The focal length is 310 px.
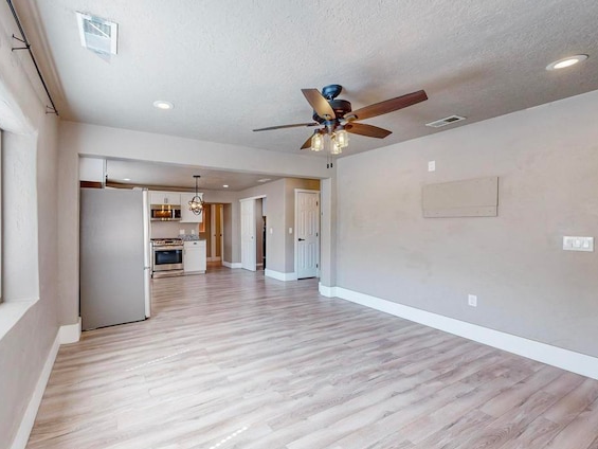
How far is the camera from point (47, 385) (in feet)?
8.12

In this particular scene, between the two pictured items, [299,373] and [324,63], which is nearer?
[324,63]

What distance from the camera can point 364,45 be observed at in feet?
6.69

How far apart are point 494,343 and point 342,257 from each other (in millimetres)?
2620

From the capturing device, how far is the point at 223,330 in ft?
12.6

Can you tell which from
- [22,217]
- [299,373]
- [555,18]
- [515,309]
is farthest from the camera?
[515,309]

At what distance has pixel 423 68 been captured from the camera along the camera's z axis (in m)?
2.37

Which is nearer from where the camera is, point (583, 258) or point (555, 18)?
point (555, 18)

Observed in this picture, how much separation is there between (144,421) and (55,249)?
2.16 metres

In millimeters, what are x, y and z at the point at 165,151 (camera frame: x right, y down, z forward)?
(-1709, -926, 3951)

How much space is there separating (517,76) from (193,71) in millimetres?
2540

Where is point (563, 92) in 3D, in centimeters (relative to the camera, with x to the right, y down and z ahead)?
(235, -117, 283)

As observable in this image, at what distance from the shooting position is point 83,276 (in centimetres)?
377

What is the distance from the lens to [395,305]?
4.60m

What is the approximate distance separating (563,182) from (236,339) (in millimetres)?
3685

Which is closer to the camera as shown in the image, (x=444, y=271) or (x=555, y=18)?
(x=555, y=18)

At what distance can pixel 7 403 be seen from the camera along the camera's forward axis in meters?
1.60

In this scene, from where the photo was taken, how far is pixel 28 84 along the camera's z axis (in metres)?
2.07

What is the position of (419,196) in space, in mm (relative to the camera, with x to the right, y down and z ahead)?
(1635, -381, 4282)

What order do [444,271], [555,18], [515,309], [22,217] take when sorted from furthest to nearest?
[444,271] → [515,309] → [22,217] → [555,18]

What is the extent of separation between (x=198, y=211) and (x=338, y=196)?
15.2 ft

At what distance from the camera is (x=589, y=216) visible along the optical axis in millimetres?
2846

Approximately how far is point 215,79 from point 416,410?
2.94 metres
